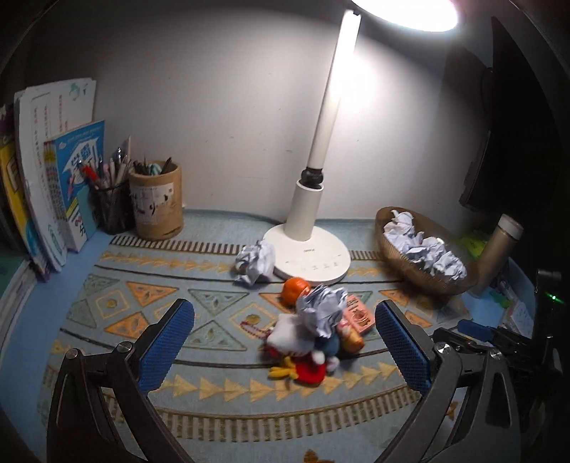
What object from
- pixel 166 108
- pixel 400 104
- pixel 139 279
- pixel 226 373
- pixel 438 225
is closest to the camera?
pixel 226 373

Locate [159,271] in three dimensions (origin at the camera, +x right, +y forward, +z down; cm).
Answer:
(-18.9, 29.3, 5.2)

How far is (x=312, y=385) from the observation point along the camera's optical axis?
0.200 meters

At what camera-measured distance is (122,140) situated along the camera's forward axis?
30.9 cm

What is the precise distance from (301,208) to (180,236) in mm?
223

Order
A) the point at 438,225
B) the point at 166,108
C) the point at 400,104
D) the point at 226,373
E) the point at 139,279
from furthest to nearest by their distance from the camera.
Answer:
the point at 438,225, the point at 400,104, the point at 166,108, the point at 139,279, the point at 226,373

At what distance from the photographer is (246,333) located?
0.246 m

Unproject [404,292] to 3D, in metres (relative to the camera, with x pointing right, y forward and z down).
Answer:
(0.223, 0.347, 0.101)

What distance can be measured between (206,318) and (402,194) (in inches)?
18.96

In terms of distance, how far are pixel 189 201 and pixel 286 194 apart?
0.198m

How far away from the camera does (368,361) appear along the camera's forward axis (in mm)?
232

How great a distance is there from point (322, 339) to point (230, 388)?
112mm

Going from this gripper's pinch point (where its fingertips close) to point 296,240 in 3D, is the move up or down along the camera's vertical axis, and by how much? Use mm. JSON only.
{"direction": "up", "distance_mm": 29}

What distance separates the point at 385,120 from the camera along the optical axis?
1.169 feet

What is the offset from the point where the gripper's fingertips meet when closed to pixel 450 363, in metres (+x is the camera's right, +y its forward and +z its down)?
(0.061, -0.078, 0.011)

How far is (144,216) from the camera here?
1.025 ft

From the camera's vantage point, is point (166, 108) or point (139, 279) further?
point (166, 108)

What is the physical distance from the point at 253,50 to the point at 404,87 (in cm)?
30.0

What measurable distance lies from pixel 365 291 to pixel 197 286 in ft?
0.867

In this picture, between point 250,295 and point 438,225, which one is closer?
point 250,295

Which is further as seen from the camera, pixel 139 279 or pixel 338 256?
pixel 338 256

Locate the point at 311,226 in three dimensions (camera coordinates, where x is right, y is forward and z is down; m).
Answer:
(0.050, 0.384, -0.020)

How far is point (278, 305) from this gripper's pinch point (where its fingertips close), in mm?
170

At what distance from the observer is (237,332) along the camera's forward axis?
9.60 inches

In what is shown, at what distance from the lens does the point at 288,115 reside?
1.121 feet

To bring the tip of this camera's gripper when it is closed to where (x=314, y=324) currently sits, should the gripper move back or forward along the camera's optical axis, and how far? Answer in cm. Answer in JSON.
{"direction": "forward", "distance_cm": 6.4}

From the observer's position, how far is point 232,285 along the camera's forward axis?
304 mm
